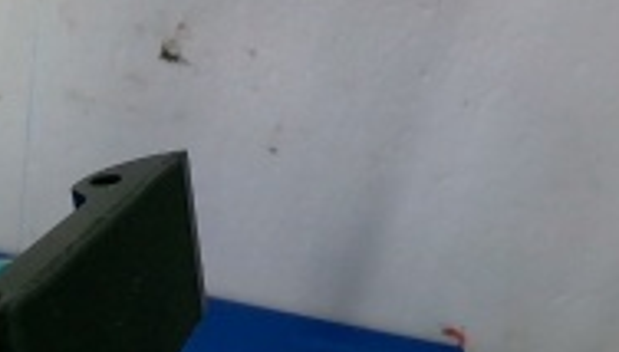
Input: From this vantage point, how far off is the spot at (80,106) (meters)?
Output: 0.244 meters
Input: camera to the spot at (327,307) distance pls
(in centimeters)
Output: 25.7 centimeters
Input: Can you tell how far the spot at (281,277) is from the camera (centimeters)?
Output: 25.6 centimeters
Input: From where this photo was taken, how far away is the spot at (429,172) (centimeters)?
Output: 23.7 centimeters
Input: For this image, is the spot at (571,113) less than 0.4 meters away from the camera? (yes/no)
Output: Yes
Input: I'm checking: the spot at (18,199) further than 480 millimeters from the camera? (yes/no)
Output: No
